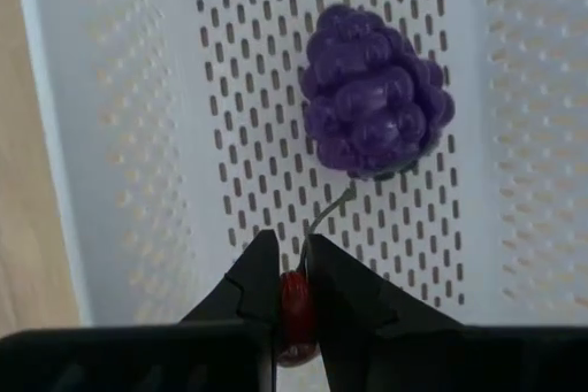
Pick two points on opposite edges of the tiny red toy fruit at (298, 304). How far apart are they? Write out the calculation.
Physical span: about 2.1 cm
Edge pixels: (298, 271), (298, 364)
Span in pixels = 364 - 271 = 93 px
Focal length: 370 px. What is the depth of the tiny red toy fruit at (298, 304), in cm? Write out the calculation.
Depth = focal length * physical span / span in pixels = 370 * 2.1 / 93 = 8.4 cm
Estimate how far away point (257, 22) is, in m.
0.149
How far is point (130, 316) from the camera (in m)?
0.097
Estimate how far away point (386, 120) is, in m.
0.112
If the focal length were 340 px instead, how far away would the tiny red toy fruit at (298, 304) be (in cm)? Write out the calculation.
Depth = focal length * physical span / span in pixels = 340 * 2.1 / 93 = 7.7 cm
